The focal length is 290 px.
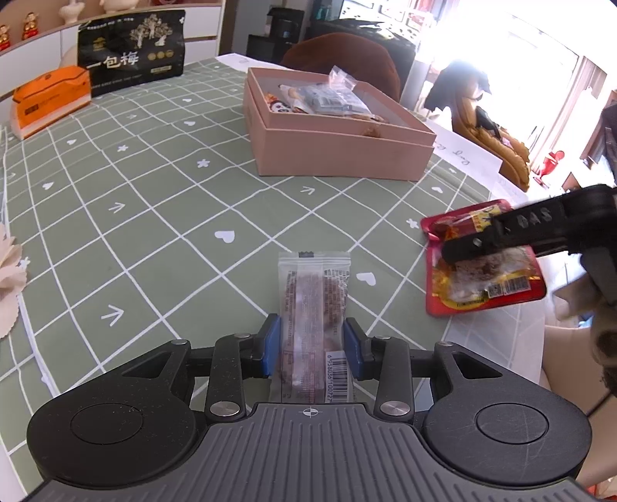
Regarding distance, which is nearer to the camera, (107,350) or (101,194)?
(107,350)

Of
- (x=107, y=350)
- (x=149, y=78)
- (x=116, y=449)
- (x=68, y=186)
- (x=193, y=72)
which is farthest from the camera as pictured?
(x=193, y=72)

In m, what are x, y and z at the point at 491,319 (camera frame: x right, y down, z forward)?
(0.157, 0.055, 0.209)

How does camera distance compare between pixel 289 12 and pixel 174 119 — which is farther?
pixel 289 12

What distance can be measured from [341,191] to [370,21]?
2337mm

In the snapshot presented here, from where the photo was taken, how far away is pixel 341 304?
154 millimetres

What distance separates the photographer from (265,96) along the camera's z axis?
1.138 feet

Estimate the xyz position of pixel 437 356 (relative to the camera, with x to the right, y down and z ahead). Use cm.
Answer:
(4.3, 3.4, 8.6)

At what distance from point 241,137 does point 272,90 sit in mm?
119

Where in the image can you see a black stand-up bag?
[131,50]

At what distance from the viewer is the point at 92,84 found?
36.4cm

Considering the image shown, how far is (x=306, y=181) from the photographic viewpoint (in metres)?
0.283

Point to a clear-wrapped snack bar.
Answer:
(312, 305)

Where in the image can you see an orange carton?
(50, 99)

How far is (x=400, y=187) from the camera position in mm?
315

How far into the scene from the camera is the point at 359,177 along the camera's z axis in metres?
0.310

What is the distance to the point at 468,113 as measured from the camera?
1.615 meters

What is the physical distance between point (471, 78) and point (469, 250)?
2.070 meters

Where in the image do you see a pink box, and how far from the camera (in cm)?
(339, 155), 28.0 cm

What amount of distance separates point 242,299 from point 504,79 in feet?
16.631

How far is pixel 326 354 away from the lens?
138 millimetres
